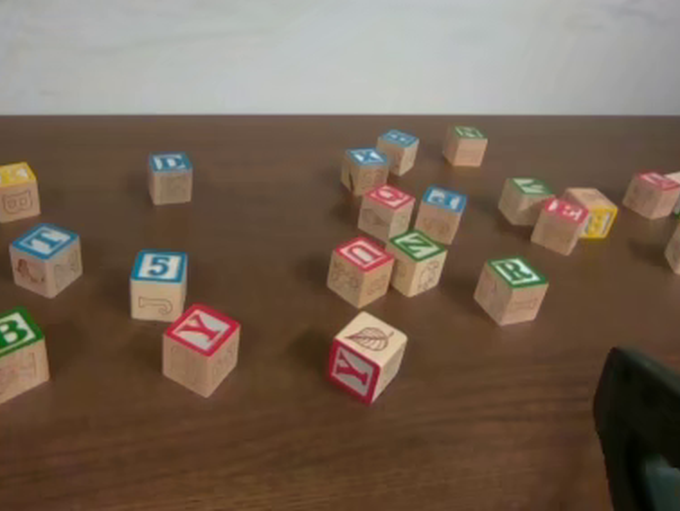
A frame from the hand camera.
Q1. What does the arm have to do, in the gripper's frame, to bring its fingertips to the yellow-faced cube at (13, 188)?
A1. left: 0.186 meters; down: 0.112 meters; forward: 0.305 meters

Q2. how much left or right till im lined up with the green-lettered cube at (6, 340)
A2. left: 0.132 meters

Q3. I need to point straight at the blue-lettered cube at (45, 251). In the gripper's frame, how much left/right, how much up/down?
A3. left: 0.137 meters; down: 0.117 meters

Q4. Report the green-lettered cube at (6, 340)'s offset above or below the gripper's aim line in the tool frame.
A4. down: 0.123 meters

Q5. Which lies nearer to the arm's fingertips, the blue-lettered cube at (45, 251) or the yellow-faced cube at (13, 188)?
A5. the blue-lettered cube

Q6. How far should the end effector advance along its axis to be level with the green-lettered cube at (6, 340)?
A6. 0.155 meters

